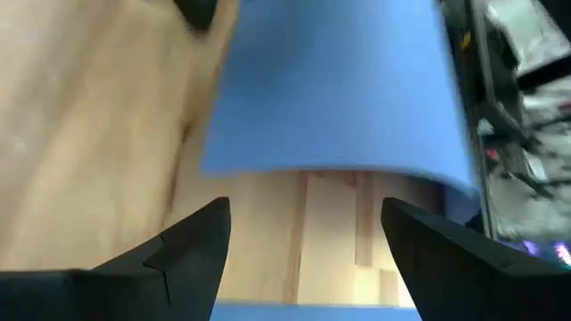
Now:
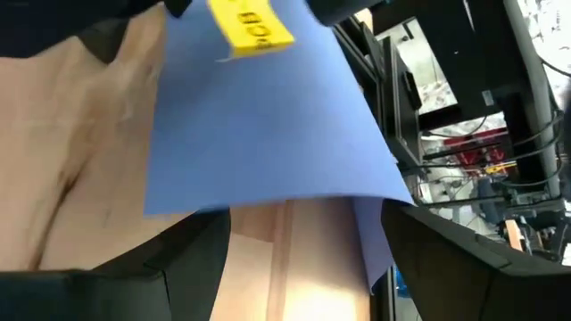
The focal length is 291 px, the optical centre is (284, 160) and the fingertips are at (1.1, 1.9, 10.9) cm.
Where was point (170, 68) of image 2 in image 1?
[243, 31]
